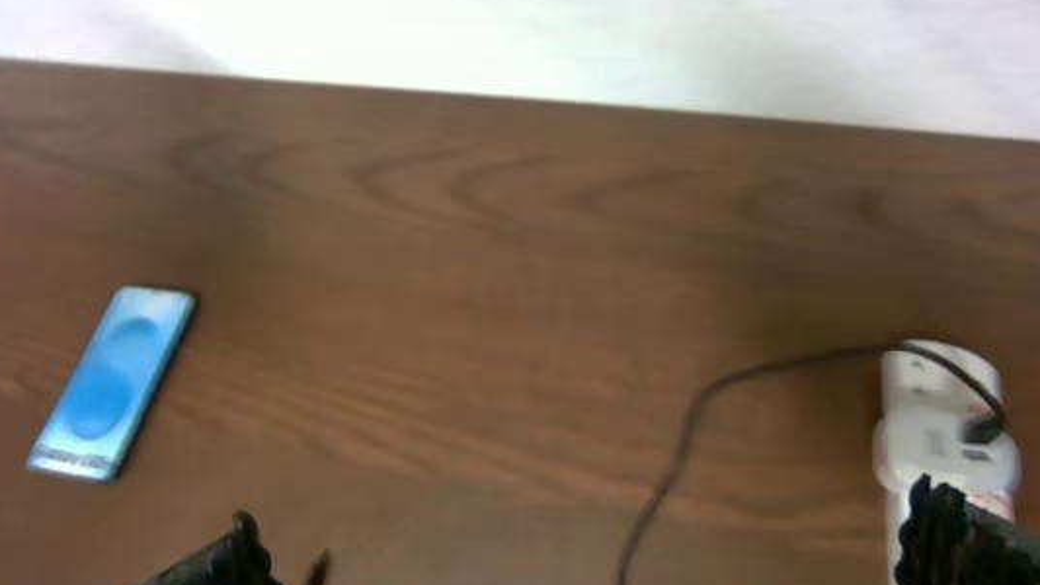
Q: Camera-to-white adapter range? Roughly is fine.
A: 399 mm
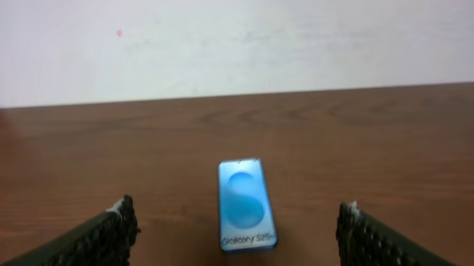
Q: Camera-to-phone range? Roughly is fine.
A: 333 mm
